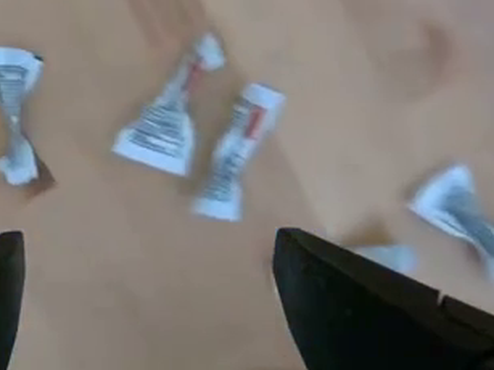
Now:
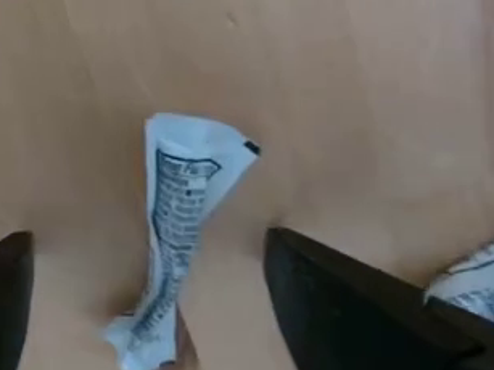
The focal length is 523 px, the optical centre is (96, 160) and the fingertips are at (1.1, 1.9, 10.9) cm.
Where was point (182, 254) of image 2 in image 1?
[13, 110]
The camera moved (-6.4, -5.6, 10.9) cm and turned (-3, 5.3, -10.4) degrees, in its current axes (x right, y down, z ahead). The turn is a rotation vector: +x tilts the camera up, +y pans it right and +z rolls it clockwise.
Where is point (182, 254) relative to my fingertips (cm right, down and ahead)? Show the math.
Same point in image 1: (13, 110)
Lens distortion: small
Corrected for the turn = (13, 110) rotated by (3, -5.3, 10.4) degrees = (-25, 62)
Shift in x = -25 - 182 = -207 px
Pixels from centre = -25 - 96 = -121 px
Depth = (focal length * move right - pixels from centre * move ahead) / shift = (523 * (-6.4) - (-121) * 10.9) / (-207) = (-3347.2 - (-1318.9)) / (-207) = -2028.3 / (-207) = 9.8 cm
Right of the camera = (x - centre x) * depth / focal length = (182 - 96) * 9.8 / 523 = 1.6 cm
Down from the camera = (y - centre y) * depth / focal length = (254 - 160) * 9.8 / 523 = 1.8 cm
From the fingertips = (right, down, depth) - fingertips = (1.6, 1.8, 9.8) - (1.1, 1.9, 10.9) = (0.5, -0.1, -1.1) cm
Between the fingers? yes
